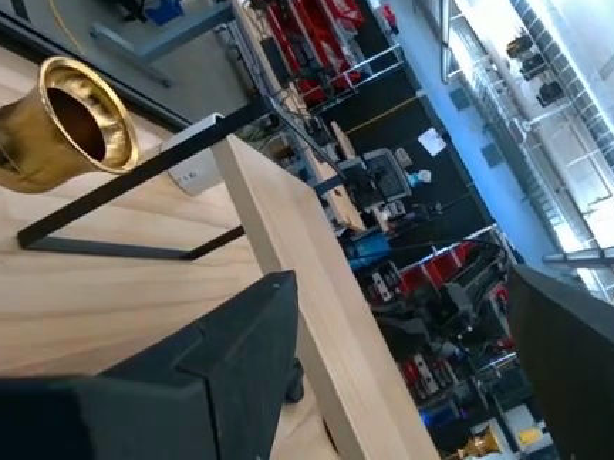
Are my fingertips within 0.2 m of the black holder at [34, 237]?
nope
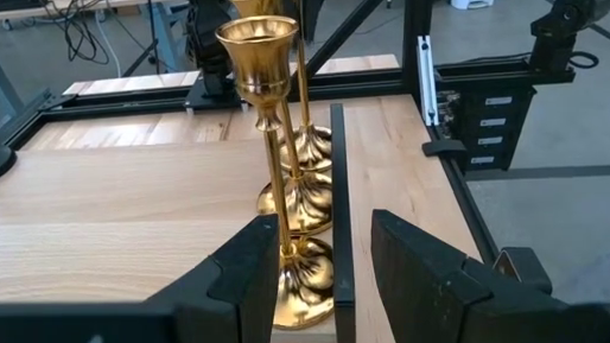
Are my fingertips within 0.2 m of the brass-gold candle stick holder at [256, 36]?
yep
